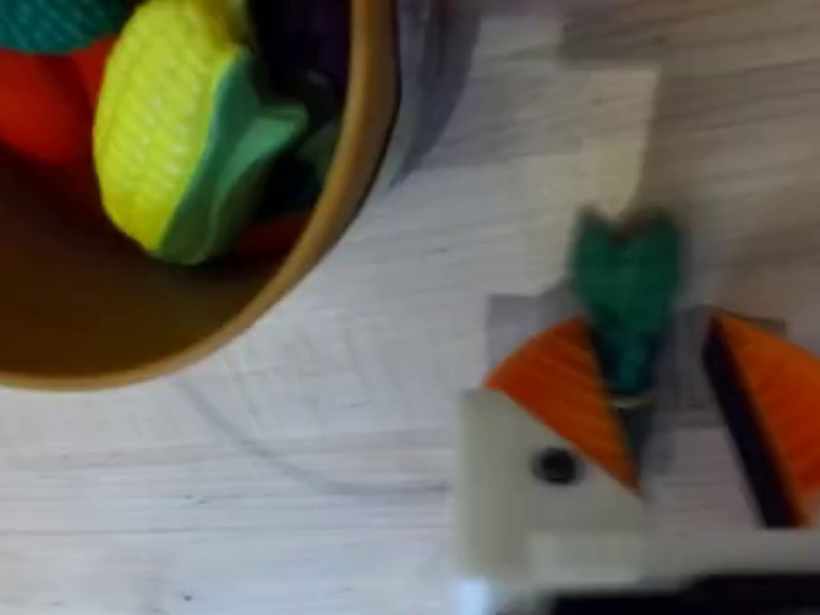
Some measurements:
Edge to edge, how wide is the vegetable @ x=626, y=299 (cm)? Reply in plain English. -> From the image, the width of the vegetable @ x=626, y=299 is estimated at 2.9 centimetres.
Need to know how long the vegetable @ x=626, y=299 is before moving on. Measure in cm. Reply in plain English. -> The object referred to as the vegetable @ x=626, y=299 is roughly 5.7 centimetres long.
